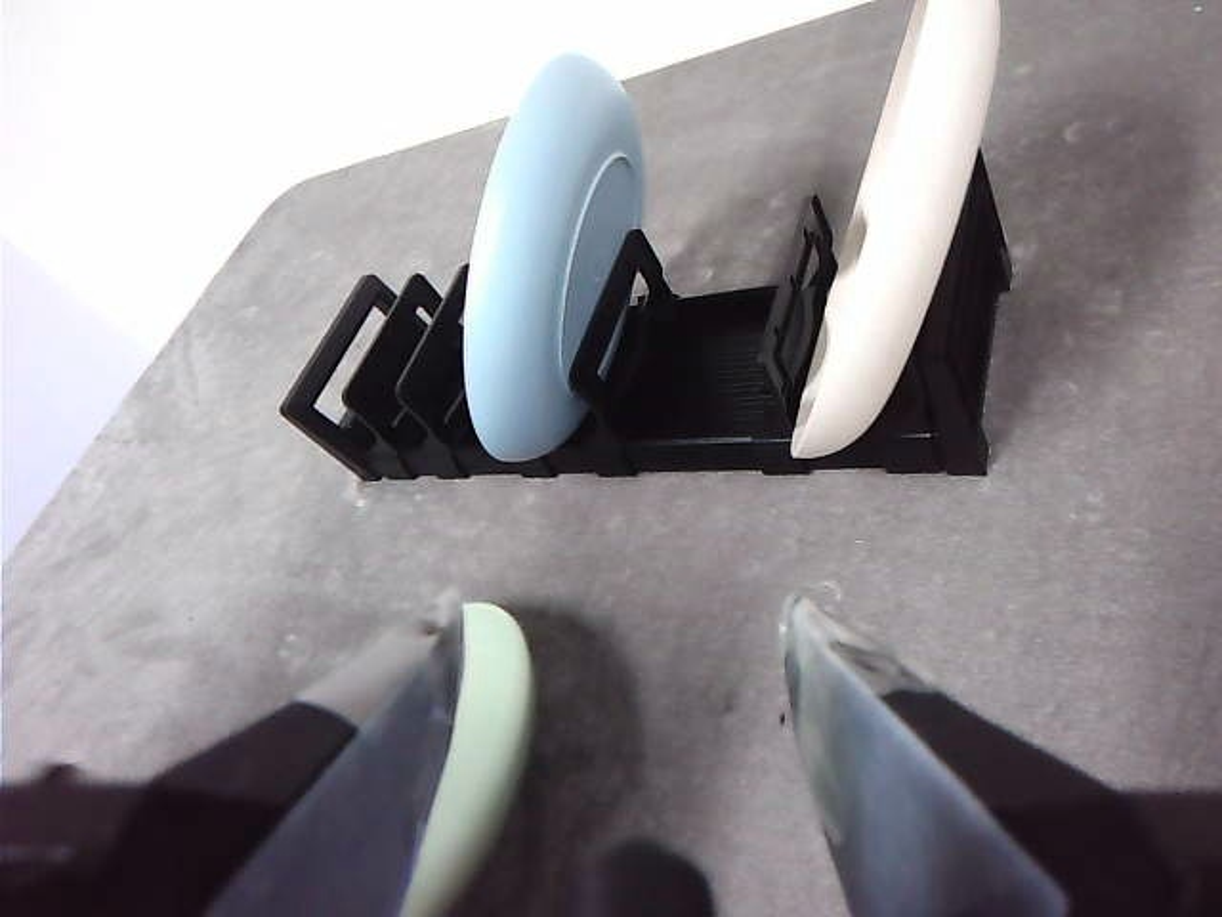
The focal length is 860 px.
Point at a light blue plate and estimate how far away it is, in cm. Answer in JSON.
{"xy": [552, 277], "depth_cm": 36.1}
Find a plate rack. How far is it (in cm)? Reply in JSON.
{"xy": [715, 394], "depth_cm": 46.0}
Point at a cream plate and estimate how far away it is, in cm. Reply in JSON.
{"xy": [898, 218], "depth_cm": 25.5}
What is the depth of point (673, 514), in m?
0.435
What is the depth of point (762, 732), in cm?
34.6
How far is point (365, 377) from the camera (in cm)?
52.5
